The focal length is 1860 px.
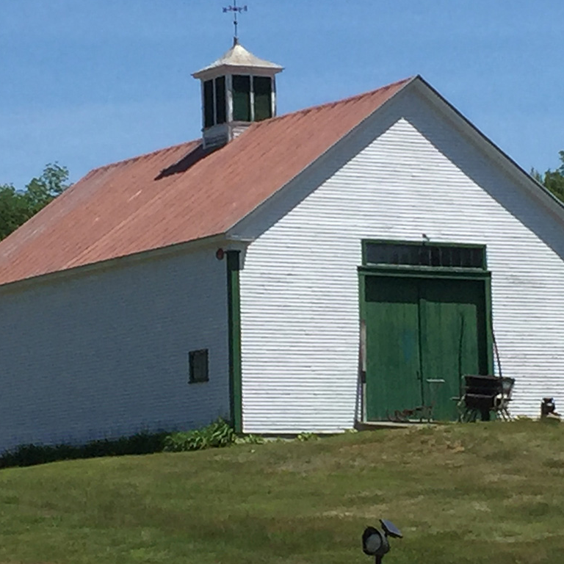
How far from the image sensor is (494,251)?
36430mm

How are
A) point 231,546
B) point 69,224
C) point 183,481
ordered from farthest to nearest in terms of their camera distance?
1. point 69,224
2. point 183,481
3. point 231,546

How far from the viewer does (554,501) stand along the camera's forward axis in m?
26.2

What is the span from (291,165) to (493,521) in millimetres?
11645

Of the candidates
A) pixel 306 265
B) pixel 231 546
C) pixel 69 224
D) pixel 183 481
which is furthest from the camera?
pixel 69 224

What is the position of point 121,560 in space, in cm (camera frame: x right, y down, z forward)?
(-207, 360, 2397)

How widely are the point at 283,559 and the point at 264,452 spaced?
728cm

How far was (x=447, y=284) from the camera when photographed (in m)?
35.9

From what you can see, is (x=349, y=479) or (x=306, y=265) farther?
(x=306, y=265)

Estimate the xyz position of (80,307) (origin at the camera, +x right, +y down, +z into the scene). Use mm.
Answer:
(-4064, 511, 37484)

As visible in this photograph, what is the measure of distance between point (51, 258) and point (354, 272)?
777cm

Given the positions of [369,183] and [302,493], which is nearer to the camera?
[302,493]

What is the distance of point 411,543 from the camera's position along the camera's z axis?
23637mm

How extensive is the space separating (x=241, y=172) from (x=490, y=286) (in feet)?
17.8

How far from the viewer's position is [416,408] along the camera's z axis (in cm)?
3498

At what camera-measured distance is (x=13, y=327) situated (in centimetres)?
3969

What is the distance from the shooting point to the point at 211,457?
31.0 m

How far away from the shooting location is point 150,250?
115ft

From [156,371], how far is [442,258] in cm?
591

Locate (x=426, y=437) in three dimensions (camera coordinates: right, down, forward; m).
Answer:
(2.40, 2.58, 30.90)

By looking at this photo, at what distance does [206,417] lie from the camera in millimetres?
33749

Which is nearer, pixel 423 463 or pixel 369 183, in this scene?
pixel 423 463

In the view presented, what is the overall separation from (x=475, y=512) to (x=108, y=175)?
21.7 meters
